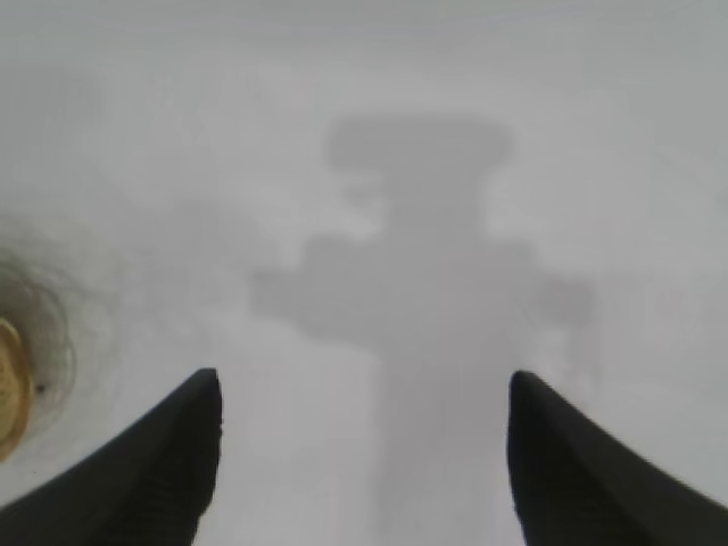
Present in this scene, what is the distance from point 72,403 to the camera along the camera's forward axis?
0.990ft

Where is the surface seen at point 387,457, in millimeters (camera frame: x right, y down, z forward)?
(10, 100, 298)

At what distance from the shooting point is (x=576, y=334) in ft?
1.01

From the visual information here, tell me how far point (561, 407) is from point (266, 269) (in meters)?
0.20

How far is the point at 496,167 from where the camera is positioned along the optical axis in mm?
292

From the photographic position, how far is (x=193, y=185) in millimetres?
288

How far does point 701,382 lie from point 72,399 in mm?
327

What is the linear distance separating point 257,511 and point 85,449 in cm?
9.4

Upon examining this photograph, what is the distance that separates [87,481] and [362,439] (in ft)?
0.74

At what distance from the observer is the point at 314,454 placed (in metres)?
0.30

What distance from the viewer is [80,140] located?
0.29 meters

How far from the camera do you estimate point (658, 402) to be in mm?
313

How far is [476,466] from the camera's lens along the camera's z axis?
298mm

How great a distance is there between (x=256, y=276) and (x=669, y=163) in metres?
0.21

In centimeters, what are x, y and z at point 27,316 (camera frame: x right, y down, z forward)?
(-17.2, 2.8, 29.8)

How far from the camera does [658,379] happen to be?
31.2 cm

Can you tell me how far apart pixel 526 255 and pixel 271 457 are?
167mm

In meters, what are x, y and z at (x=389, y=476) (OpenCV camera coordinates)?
(0.011, 0.110, 0.300)
